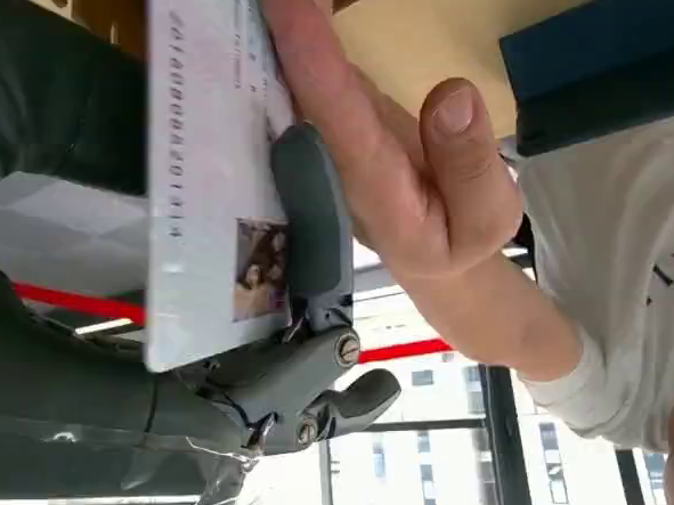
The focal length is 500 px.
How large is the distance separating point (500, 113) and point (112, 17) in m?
0.425

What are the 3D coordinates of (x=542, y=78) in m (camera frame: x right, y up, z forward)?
(0.177, 0.151, 0.436)

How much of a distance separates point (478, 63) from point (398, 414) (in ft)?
10.458

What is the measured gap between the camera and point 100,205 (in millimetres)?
2278

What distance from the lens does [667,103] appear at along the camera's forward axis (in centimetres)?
34.5

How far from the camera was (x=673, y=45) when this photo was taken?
0.394m

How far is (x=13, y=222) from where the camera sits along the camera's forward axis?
2.336 metres

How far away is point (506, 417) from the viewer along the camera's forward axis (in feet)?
9.804

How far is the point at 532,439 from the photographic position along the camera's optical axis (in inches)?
115.63

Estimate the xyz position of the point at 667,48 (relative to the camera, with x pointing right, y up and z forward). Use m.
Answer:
(0.257, 0.159, 0.396)

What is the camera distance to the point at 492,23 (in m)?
0.421

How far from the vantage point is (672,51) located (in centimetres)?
39.0

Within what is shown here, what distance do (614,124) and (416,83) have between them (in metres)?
0.198

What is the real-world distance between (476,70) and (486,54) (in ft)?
0.077

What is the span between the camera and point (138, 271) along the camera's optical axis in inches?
124.41

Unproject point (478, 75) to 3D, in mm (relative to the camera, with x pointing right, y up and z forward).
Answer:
(138, 173, 491)
